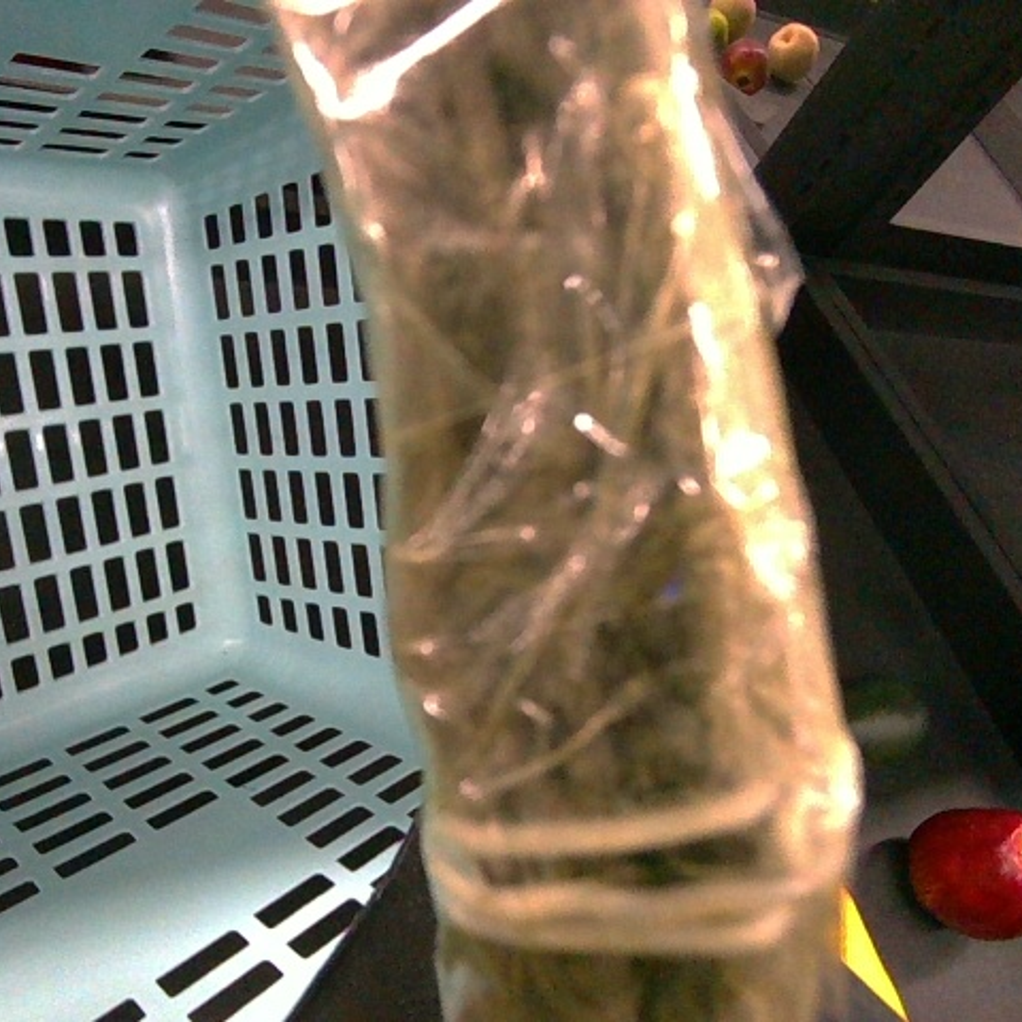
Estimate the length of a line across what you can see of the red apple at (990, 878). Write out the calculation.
Physical size ≈ 8.0 cm
Endpoints: (990, 810), (990, 940)
Apparent size = 940 − 810 = 130 px
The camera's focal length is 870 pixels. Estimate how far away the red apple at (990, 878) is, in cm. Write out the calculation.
Distance from the camera = focal length × physical size ÷ apparent size = 870 × 8.0 ÷ 130 = 53.5 cm
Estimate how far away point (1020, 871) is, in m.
0.541
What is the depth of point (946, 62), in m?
0.749
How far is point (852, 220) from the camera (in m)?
0.914
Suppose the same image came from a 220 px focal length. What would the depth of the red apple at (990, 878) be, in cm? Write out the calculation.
Distance from the camera = focal length × physical size ÷ apparent size = 220 × 8.0 ÷ 130 = 13.5 cm
